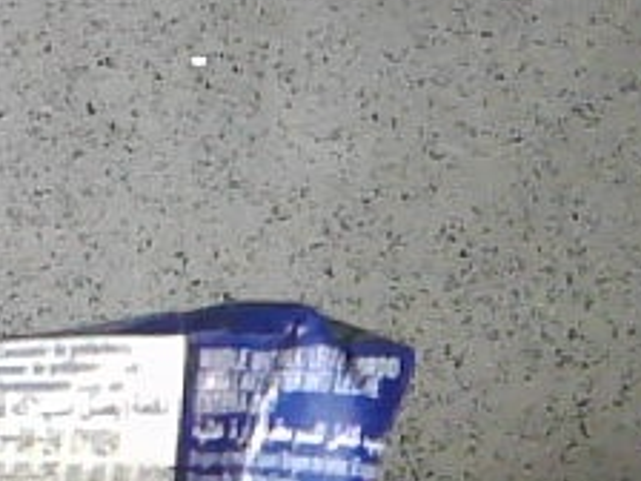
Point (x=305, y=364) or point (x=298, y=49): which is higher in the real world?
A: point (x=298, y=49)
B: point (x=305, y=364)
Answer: B
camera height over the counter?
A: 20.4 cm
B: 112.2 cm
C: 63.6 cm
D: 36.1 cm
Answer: D
